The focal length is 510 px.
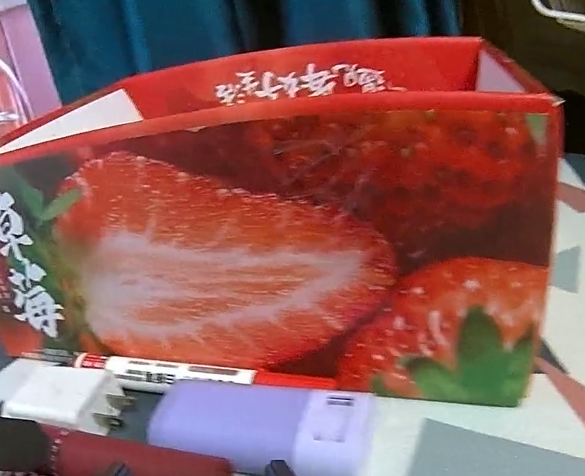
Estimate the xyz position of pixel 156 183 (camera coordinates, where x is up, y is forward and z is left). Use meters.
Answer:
(0.022, 0.194, 0.052)

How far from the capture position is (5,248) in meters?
0.235

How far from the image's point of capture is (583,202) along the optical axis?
1.225 feet

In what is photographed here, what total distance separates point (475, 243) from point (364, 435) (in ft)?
0.257

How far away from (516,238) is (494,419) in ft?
0.262

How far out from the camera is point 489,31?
2.891 ft

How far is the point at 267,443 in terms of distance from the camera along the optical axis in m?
0.174

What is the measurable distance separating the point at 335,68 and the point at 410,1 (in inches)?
9.34

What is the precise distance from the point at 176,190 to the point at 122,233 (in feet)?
0.118

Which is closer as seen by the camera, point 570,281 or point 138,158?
point 138,158

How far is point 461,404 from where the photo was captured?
0.204 meters

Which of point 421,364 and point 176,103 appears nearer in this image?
point 421,364

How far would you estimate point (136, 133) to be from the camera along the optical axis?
186mm

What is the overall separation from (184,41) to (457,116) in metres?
0.460

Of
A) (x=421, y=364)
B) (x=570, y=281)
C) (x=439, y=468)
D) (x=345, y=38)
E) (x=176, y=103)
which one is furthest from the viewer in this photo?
(x=345, y=38)

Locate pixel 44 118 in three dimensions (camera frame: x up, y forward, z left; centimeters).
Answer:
(9.3, 33.1, 17.2)

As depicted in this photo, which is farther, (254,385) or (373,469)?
(254,385)

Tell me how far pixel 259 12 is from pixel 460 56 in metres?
0.292

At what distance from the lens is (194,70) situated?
1.305ft

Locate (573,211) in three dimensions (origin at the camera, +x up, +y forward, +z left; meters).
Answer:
(0.032, 0.361, -0.223)

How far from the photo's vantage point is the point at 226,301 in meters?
0.212

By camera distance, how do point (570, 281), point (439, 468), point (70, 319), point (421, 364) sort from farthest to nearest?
point (570, 281), point (70, 319), point (421, 364), point (439, 468)

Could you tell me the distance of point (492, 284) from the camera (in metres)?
0.177
